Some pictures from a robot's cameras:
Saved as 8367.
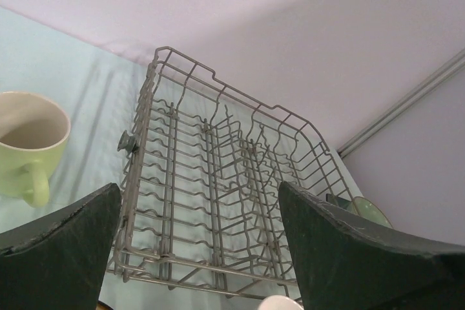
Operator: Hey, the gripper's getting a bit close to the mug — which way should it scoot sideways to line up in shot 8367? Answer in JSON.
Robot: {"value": "left"}
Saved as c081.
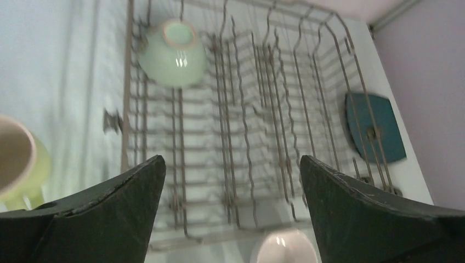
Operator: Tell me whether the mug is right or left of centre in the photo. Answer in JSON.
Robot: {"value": "left"}
